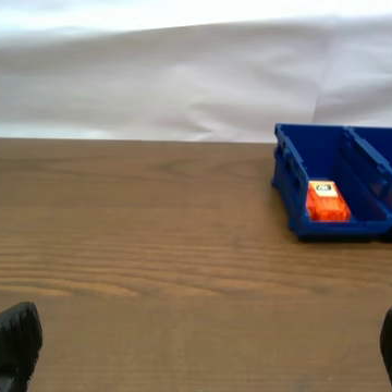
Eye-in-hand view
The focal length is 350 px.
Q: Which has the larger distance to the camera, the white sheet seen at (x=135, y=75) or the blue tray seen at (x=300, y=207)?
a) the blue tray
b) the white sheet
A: b
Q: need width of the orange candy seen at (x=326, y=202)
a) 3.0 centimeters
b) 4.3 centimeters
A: b
